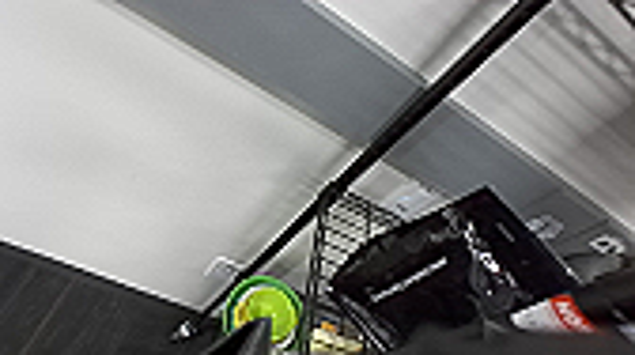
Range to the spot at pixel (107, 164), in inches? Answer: Roughly 28.2 inches from the viewpoint.
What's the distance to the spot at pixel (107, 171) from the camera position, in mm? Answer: 733 millimetres or so.
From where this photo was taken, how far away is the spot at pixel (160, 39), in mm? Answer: It's about 504 millimetres away.
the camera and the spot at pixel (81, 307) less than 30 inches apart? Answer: No
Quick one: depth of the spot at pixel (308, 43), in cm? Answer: Depth: 44.5 centimetres.
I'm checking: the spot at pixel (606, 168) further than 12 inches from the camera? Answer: Yes
